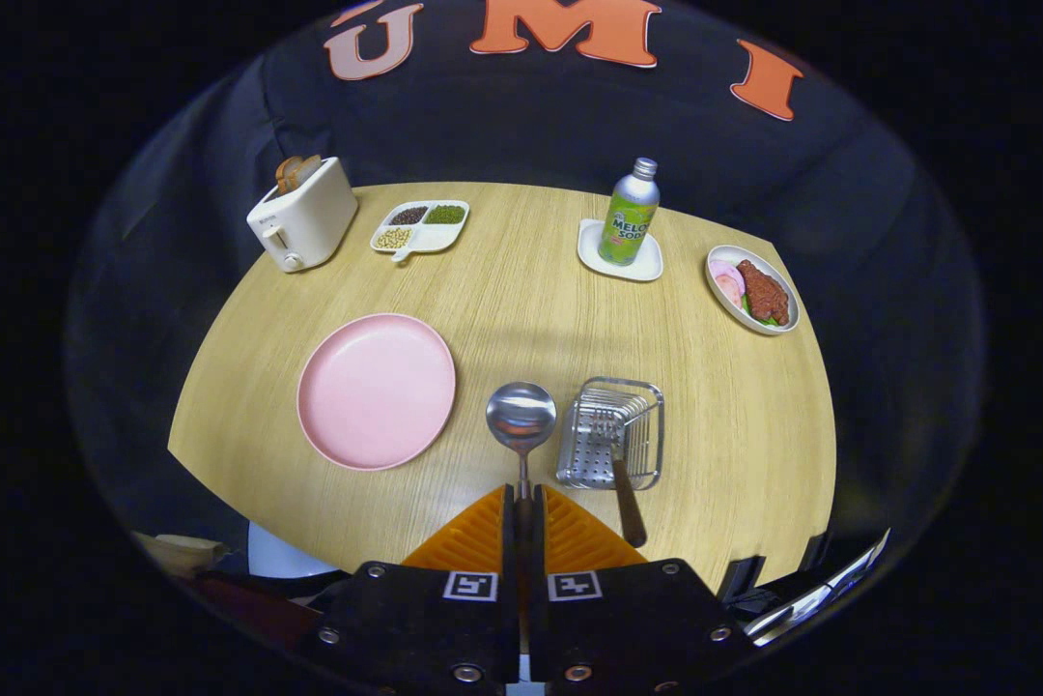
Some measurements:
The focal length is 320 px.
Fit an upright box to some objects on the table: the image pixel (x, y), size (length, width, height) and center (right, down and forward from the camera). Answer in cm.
1. metal wire basket: [629, 415]; [13.8, 11.2, 3.4]; [9.7, 9.3, 30.7] cm
2. pink plate: [379, 390]; [21.3, 20.2, 1.8]; [-17.9, 5.0, 34.2] cm

